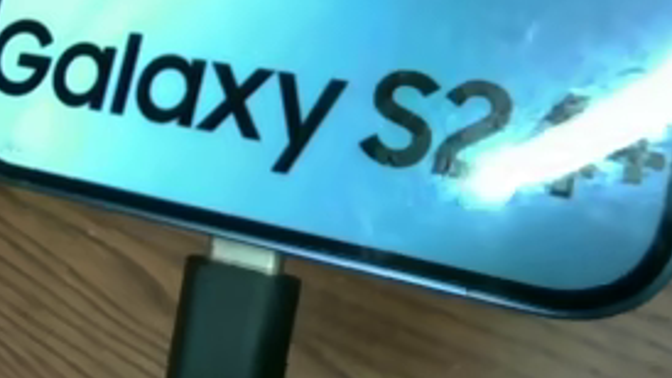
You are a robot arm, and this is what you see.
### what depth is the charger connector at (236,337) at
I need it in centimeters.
8.2 centimeters

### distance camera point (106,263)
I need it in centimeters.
28.3 centimeters

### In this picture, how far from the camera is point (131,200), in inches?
3.2 inches

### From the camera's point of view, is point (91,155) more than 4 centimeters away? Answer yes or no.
yes

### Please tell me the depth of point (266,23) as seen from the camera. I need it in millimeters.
80 millimeters

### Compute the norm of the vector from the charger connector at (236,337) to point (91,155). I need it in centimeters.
2.5 centimeters

